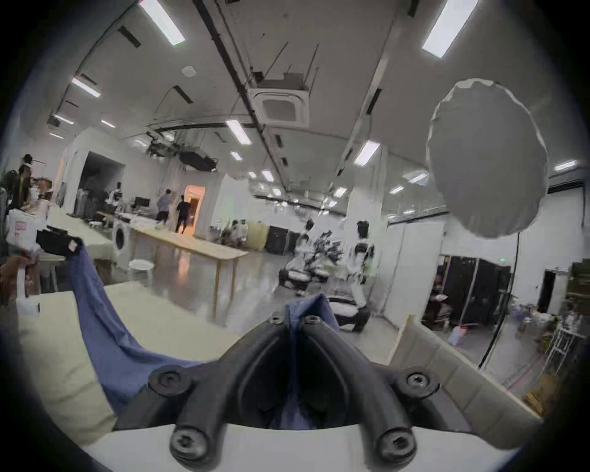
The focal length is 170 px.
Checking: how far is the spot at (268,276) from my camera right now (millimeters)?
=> around 4397 millimeters
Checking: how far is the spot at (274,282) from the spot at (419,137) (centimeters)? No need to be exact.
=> around 626 centimeters
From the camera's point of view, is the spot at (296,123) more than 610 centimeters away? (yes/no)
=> no
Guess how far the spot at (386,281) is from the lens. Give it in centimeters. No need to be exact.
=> around 306 centimeters
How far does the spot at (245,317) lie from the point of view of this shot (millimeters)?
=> around 2049 millimeters
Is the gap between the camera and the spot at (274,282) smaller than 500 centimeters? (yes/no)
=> yes
